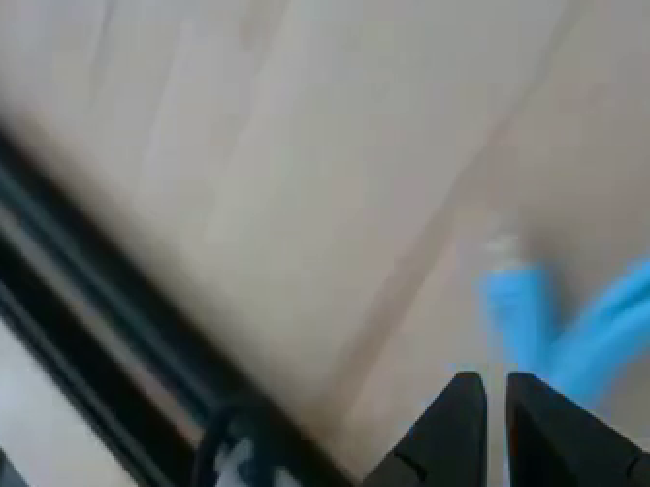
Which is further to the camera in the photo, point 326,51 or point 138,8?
point 138,8

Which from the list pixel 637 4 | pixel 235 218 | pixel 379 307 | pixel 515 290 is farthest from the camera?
pixel 235 218

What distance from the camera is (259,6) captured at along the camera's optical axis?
0.25 metres

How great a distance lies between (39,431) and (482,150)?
0.35 meters

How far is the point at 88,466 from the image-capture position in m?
0.39

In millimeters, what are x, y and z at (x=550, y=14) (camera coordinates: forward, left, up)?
(174, -64, 65)

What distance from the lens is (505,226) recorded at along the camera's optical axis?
0.19 m

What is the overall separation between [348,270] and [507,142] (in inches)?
3.12

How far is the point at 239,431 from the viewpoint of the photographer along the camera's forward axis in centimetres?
25.9

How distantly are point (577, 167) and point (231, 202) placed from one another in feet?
0.48

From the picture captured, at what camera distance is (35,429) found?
42.6 centimetres

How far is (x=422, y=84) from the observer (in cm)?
20.5

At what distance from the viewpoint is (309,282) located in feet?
0.82

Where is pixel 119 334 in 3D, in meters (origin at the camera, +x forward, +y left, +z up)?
(0.317, 0.096, -0.044)

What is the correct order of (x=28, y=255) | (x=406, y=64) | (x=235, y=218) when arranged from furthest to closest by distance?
(x=28, y=255) → (x=235, y=218) → (x=406, y=64)

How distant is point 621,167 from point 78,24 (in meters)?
0.27

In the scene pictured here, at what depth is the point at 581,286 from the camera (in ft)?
0.58

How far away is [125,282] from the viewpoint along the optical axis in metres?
0.31

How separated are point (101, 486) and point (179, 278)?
15.8 cm

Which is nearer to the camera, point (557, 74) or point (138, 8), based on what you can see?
point (557, 74)

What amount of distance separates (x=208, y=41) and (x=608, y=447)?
0.780 feet

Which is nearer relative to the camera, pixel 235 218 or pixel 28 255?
pixel 235 218

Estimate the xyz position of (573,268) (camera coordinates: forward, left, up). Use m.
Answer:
(0.178, -0.074, -0.007)
